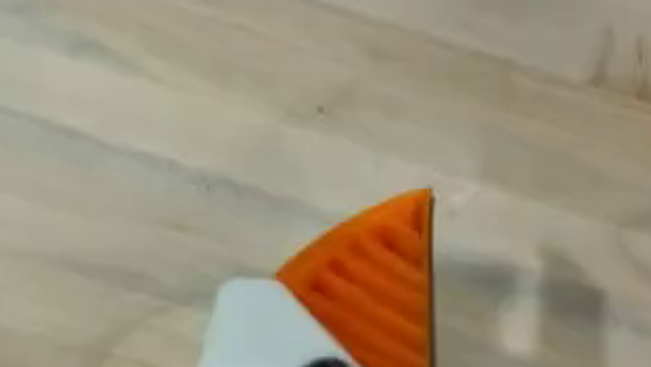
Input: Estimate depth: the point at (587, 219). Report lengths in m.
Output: approx. 0.531 meters
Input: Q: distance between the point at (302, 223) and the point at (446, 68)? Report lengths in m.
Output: approx. 0.154 meters
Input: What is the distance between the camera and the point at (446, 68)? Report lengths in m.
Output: approx. 0.554 meters
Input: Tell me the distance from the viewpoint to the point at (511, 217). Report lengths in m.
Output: approx. 0.534 meters
